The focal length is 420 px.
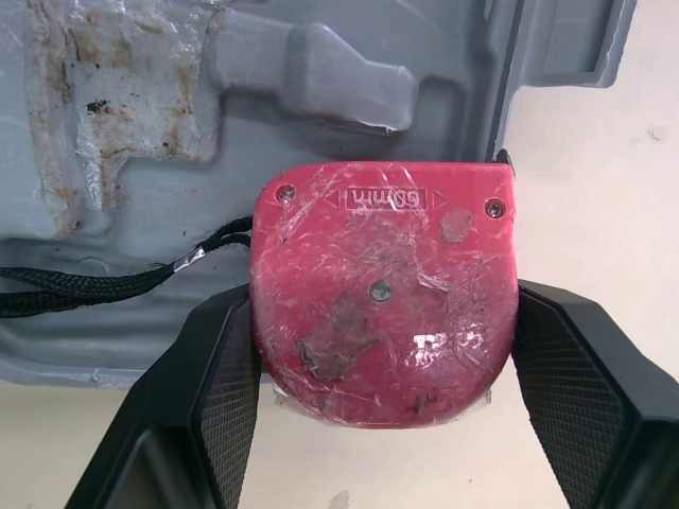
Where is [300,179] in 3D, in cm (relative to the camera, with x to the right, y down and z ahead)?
(-0.9, -1.6, 9.1)

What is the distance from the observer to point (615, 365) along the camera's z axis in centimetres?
6.3

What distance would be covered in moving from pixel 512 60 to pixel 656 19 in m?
0.064

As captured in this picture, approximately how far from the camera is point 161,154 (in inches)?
3.73

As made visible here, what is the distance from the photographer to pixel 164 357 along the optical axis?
68 mm

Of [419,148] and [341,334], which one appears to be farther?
[419,148]

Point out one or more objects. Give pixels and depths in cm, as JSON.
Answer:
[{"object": "red tape measure", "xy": [382, 287], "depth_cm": 8.7}]

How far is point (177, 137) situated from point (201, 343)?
49 mm

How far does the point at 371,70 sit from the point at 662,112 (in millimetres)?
104

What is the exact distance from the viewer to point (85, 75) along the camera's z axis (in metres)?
0.085

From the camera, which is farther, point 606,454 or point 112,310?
point 112,310

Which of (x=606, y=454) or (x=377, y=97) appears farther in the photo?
(x=377, y=97)

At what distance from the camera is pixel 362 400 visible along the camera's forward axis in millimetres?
85

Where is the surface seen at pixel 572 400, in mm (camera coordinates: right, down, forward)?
(40, 25, 71)

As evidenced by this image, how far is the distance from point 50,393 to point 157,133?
72mm

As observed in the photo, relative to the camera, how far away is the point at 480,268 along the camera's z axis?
88 mm

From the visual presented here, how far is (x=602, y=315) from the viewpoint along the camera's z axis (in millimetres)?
75

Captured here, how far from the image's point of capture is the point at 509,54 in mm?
100
